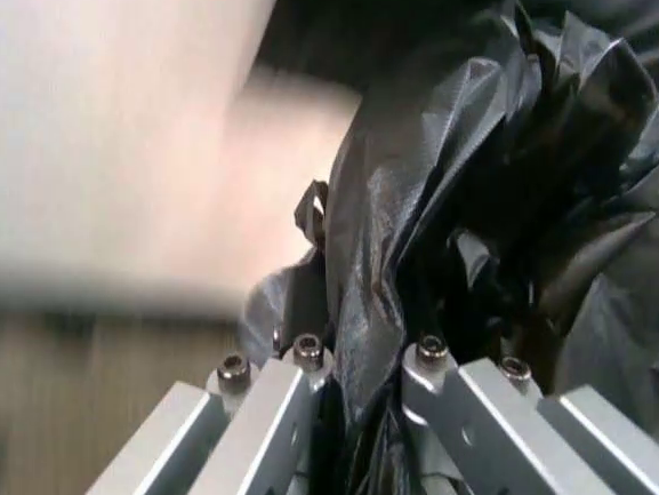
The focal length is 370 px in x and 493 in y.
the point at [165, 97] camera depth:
0.31 m
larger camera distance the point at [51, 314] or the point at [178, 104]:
the point at [51, 314]
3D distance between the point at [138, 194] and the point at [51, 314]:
0.16 m
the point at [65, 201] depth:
0.33 m
